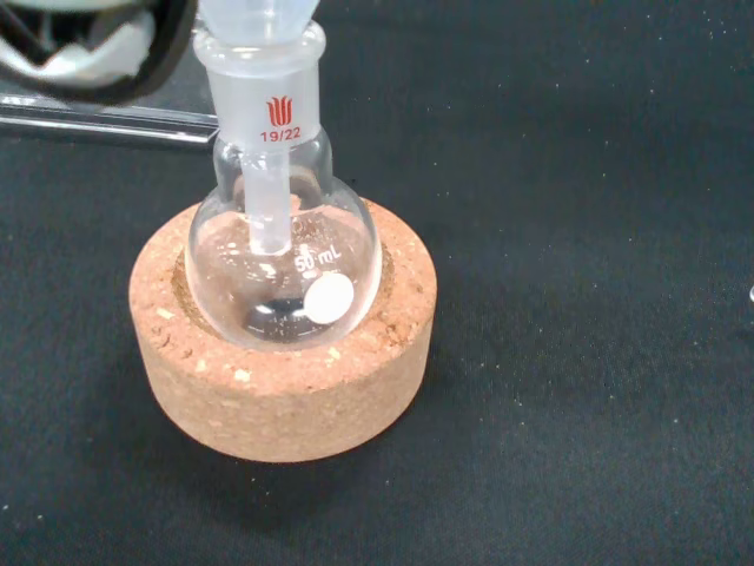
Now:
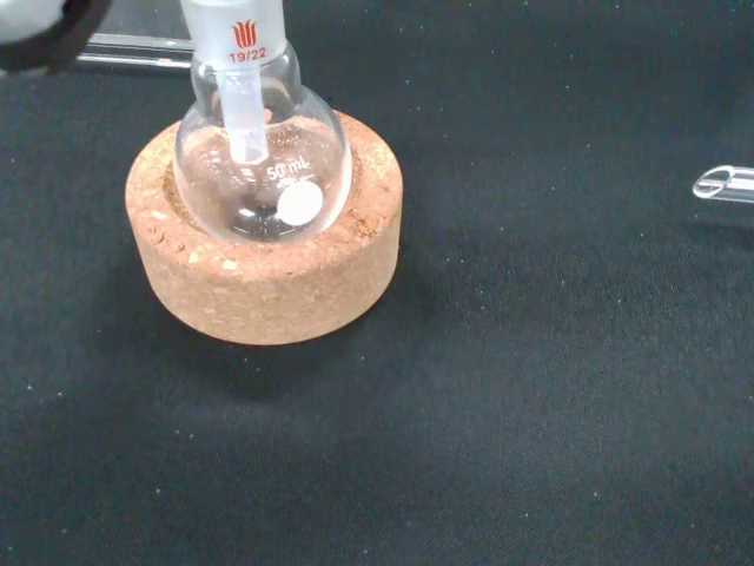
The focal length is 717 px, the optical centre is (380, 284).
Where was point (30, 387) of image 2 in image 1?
[6, 506]
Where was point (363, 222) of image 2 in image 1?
[393, 328]
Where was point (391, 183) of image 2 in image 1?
[425, 282]
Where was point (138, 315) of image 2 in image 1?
[134, 422]
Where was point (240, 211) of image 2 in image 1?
[257, 308]
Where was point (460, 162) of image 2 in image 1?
[492, 253]
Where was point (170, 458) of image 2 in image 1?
out of view
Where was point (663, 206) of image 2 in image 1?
[716, 311]
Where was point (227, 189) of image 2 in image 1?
[244, 284]
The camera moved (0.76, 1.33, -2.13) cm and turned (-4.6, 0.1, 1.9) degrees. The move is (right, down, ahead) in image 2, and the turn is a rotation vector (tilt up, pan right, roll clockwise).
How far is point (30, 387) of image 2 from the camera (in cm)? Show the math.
Same point in image 1: (6, 506)
Lens distortion: small
Without the rotation = (6, 506) rotated by (4.6, -0.1, -1.9) degrees = (19, 456)
Disparity in y = 456 - 387 = 69 px
Pixels from centre = 456 - 284 = 172 px
Depth = (focal length · move down - pixels from centre · move ahead) / disparity = (717 · 1.33 - 172 · (-2.13)) / 69 = (953.61 - (-366.36)) / 69 = 1319.97 / 69 = 19.1 cm
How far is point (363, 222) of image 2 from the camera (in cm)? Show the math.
Same point in image 1: (393, 328)
Lens distortion: small
Without the rotation = (393, 328) rotated by (4.6, -0.1, -1.9) degrees = (392, 270)
Disparity in y = 270 - 222 = 48 px
Pixels from centre = 270 - 284 = -14 px
Depth = (focal length · move down - pixels from centre · move ahead) / disparity = (717 · 1.33 - (-14) · (-2.13)) / 48 = (953.61 - 29.82) / 48 = 923.79 / 48 = 19.2 cm
